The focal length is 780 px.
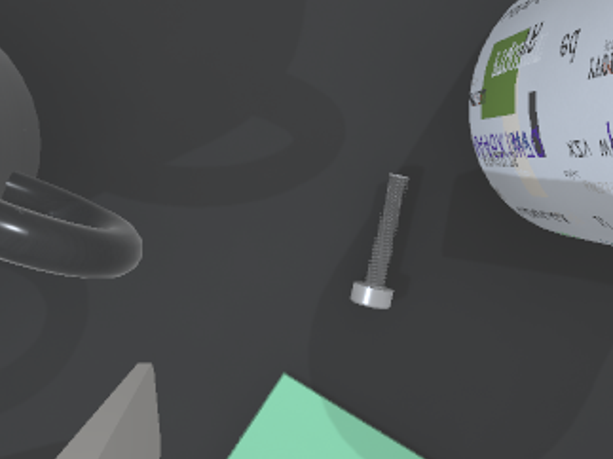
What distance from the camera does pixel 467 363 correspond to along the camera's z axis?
0.232 m

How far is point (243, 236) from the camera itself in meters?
0.222

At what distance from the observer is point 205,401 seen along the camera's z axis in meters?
0.225

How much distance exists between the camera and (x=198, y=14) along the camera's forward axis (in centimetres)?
21.6

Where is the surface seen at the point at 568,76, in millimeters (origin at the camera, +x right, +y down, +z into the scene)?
(51, -30, 157)

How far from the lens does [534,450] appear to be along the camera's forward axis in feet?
0.775

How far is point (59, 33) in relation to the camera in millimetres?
213

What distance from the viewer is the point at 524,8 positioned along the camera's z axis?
0.200m

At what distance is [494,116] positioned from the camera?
0.200 m
